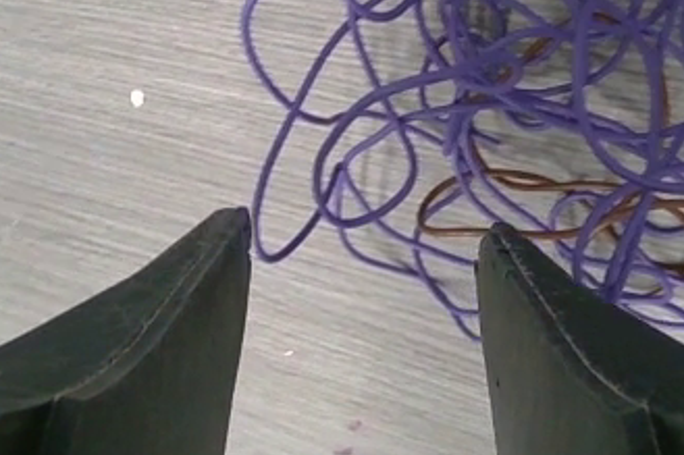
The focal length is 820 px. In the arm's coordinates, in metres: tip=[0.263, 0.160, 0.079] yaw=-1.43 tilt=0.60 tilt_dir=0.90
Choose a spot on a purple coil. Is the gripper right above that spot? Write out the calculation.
Purple coil: pixel (477, 90)
Spot straight below the gripper: (470, 111)
Error right in the picture ≈ 0.002 m
Error up in the picture ≈ 0.008 m
Picture right, in the arm's axes = (cos(yaw), sin(yaw)) = (cos(-1.43), sin(-1.43)) = (0.140, -0.990)
Picture up, in the arm's axes = (-sin(yaw), cos(yaw)) = (0.990, 0.140)
Move = error right × picture right + error up × picture up = 0.002 × (0.140, -0.990) + 0.008 × (0.990, 0.140) = (0.008, -0.001) m
Target = tip + move = (0.263, 0.160) + (0.008, -0.001) = (0.271, 0.159) m
Length of the move = √(0.008² + (-0.001)²) = 0.008 m
Lined up (within 0.02 m)? 0.008 < 0.02, so yes
